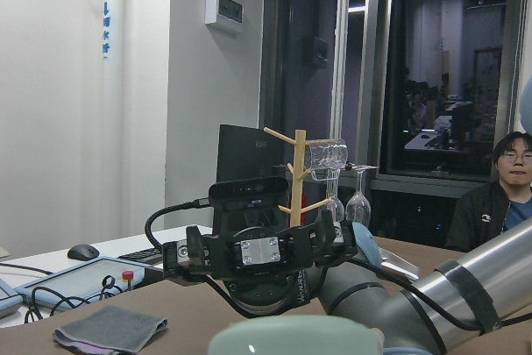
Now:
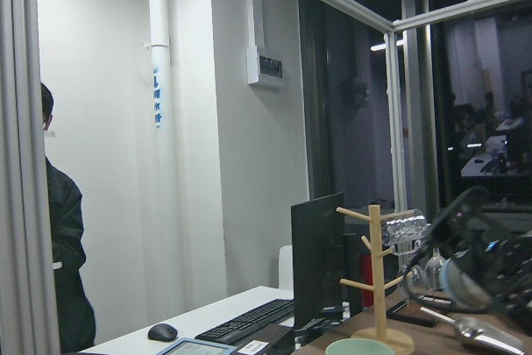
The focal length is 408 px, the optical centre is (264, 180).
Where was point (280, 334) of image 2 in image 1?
hidden
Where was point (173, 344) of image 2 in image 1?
[91, 261]
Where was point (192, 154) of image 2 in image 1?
[139, 91]
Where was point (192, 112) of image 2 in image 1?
[142, 46]
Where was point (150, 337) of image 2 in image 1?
[70, 256]
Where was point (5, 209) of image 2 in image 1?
out of view
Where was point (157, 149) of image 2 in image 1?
[102, 81]
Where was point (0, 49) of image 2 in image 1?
out of view
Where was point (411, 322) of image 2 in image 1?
hidden
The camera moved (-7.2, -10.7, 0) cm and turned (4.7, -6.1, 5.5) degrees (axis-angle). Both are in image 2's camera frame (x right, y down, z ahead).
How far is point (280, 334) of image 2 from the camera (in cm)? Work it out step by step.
Same point in image 1: hidden, so can't triangulate
Depth by eye ≈ 109.3 cm
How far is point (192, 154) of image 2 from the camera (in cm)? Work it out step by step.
Same point in image 1: (139, 91)
Lens distortion: small
Without the rotation = (139, 91) rotated by (-4.7, 6.1, -5.5) degrees = (180, 137)
Disparity in y = 137 − 154 = -17 px
Pixels from centre = 137 − 180 = -43 px
Depth = (focal length × move down − pixels from centre × move ahead) / disparity = (408 × (-10.7) − (-43) × 0) / (-17) = (-4365.6 − 0) / (-17) = -4365.6 / (-17) = 256.8 cm
